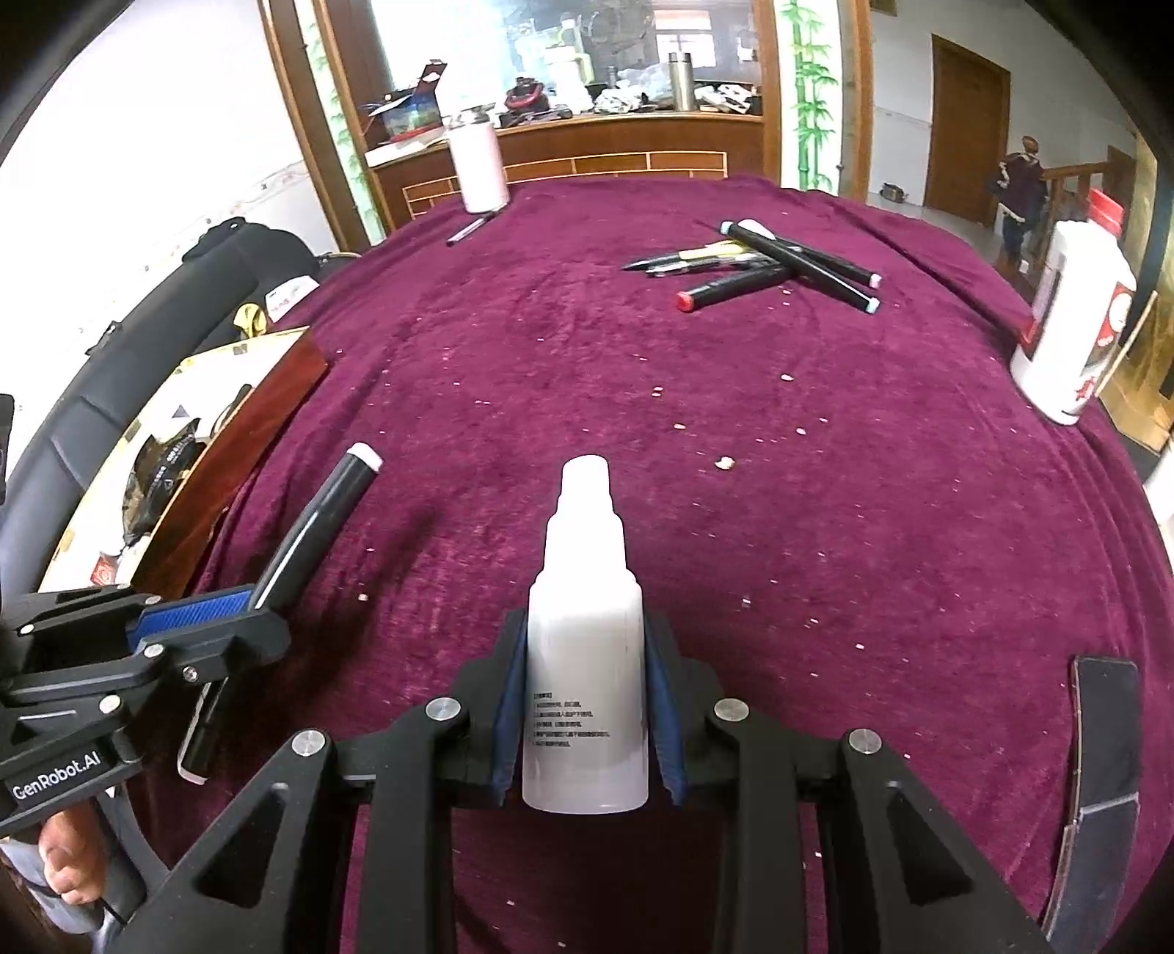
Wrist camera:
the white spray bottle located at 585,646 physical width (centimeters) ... 2.9
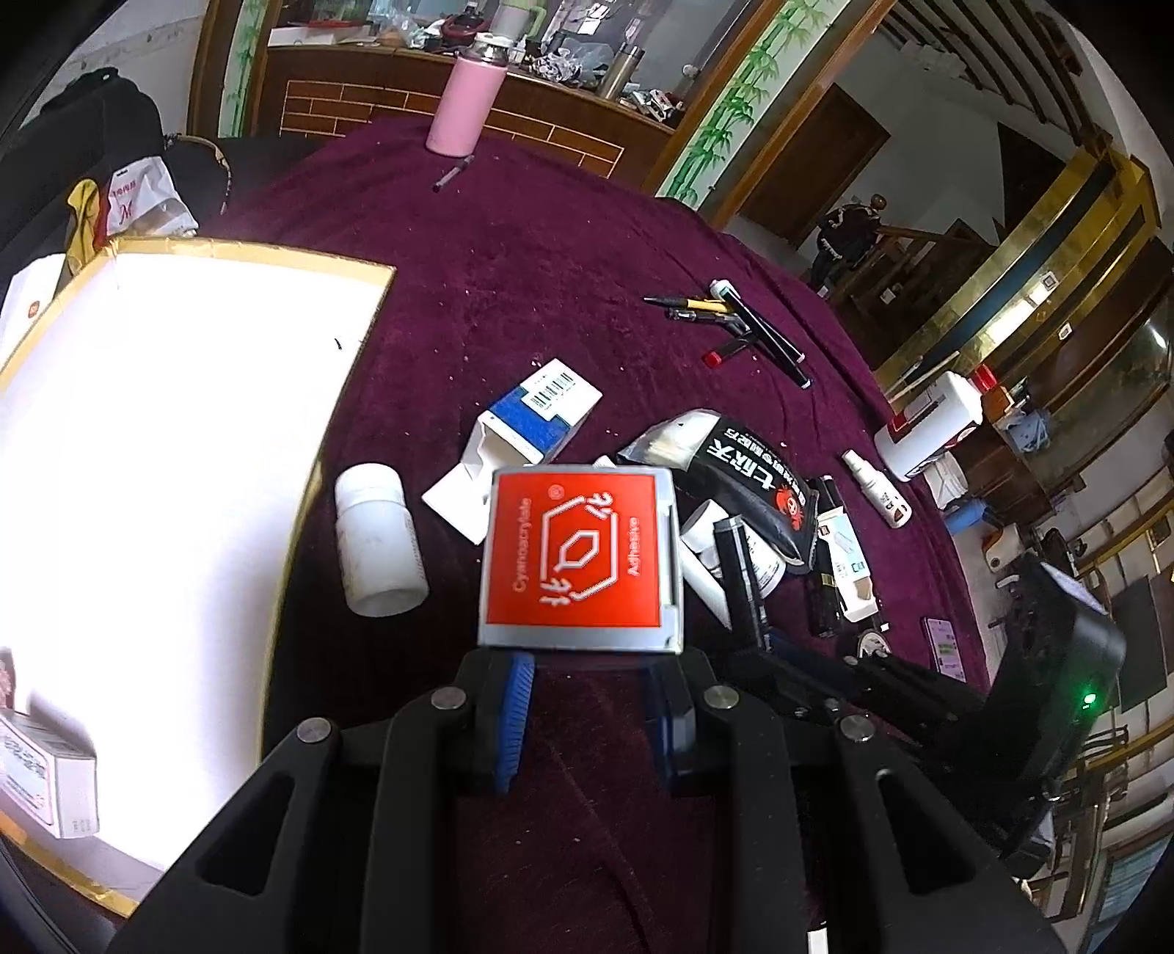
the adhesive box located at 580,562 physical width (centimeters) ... 4.2
